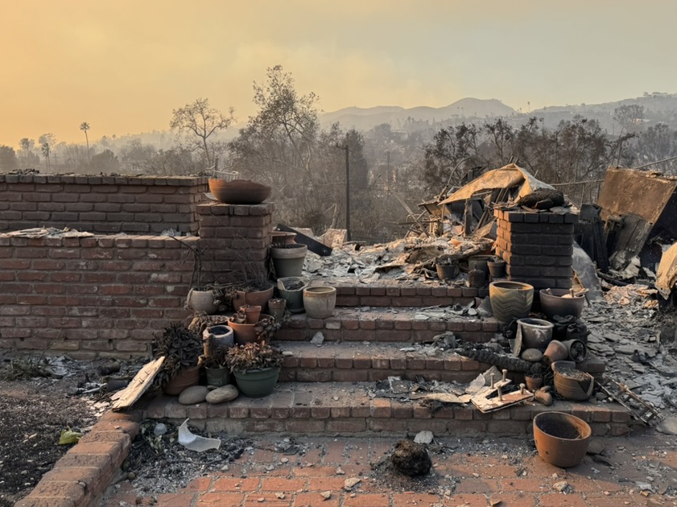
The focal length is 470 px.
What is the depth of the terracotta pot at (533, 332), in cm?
353.9
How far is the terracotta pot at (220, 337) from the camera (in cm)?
352.1
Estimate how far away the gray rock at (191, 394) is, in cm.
322.7
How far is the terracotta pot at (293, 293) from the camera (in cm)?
410.5
